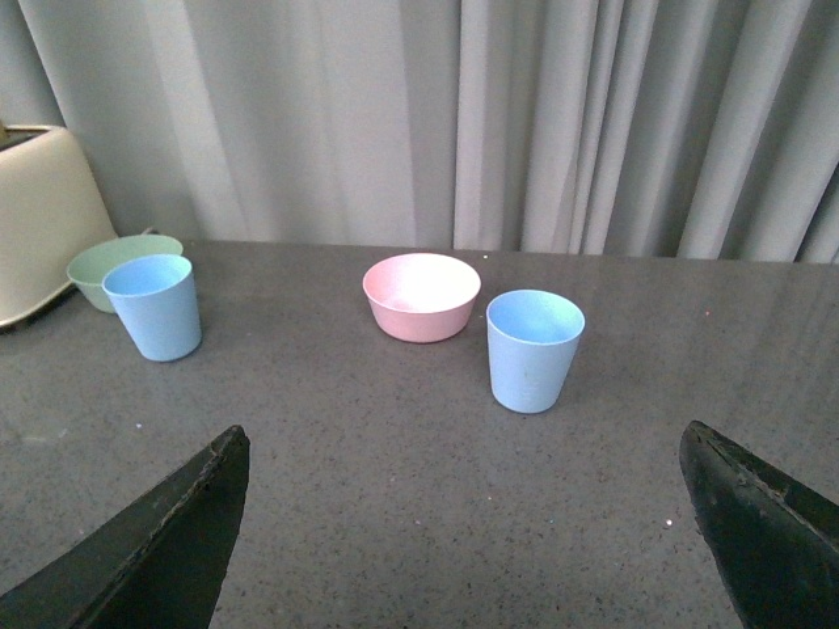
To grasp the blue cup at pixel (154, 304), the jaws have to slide left.
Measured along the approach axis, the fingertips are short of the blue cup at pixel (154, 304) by 33.0 cm.
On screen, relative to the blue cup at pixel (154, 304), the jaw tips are lower.
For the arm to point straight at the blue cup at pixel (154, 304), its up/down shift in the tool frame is 14.9 cm down.
